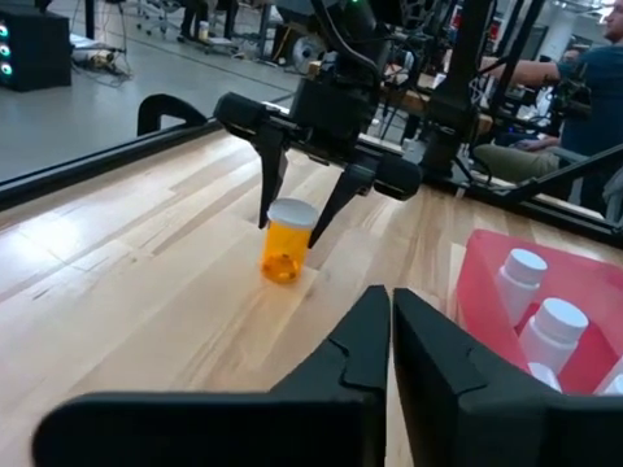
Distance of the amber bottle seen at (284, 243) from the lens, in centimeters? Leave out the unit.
37.8
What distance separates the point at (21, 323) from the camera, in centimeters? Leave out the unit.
29.8
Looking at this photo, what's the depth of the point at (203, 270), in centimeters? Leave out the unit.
38.8
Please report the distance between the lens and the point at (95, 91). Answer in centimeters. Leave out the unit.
346.4
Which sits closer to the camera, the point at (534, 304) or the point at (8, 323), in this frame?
point at (8, 323)
